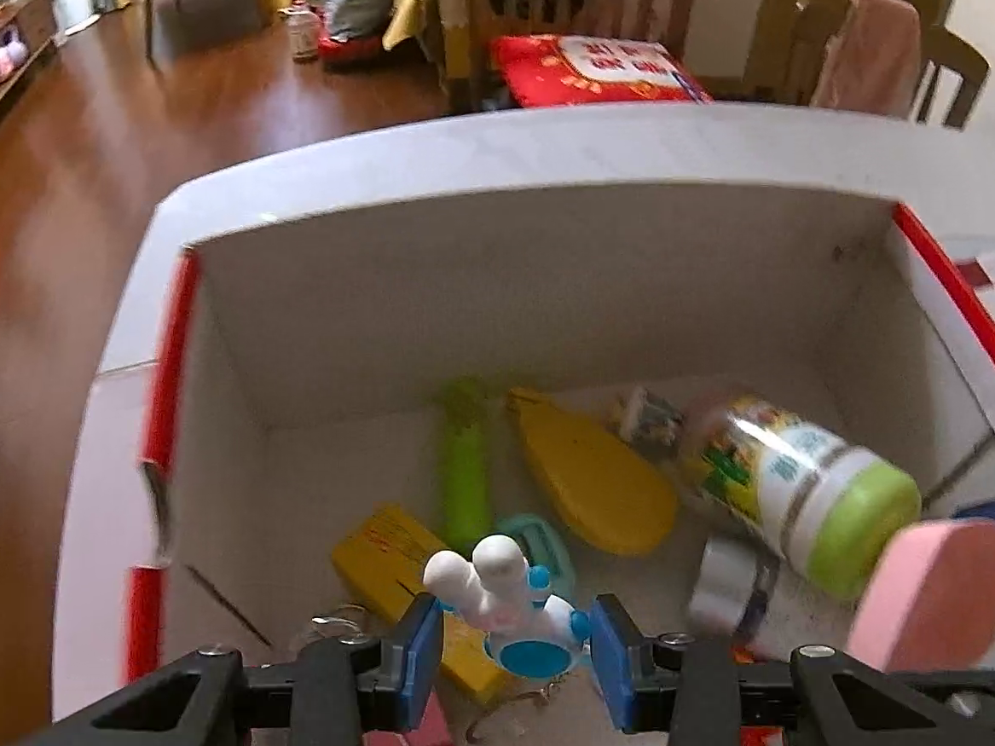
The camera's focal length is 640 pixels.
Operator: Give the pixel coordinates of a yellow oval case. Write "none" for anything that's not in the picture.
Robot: x=592, y=477
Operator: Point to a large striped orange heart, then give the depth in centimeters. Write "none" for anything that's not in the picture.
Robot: none
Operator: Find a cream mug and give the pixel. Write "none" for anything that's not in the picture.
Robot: none
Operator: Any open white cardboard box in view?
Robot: Yes.
